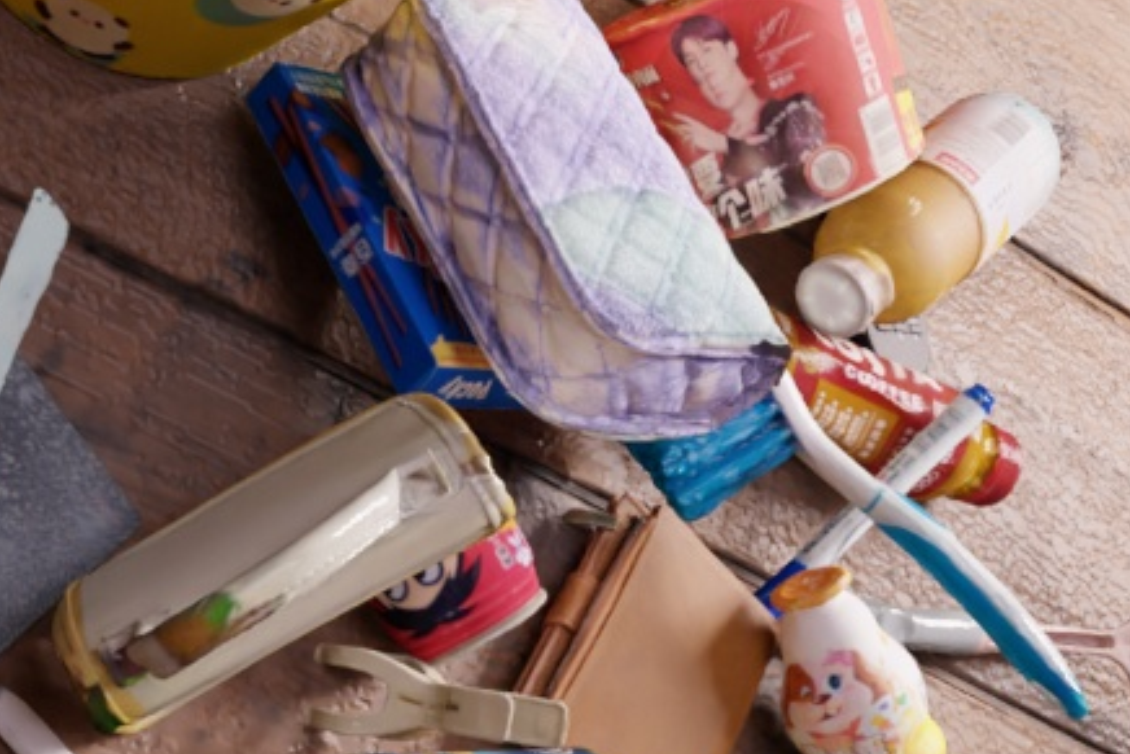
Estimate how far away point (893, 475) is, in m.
1.07
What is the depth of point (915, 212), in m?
1.08
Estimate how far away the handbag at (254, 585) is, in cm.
81.6
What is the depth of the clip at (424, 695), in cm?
90.4
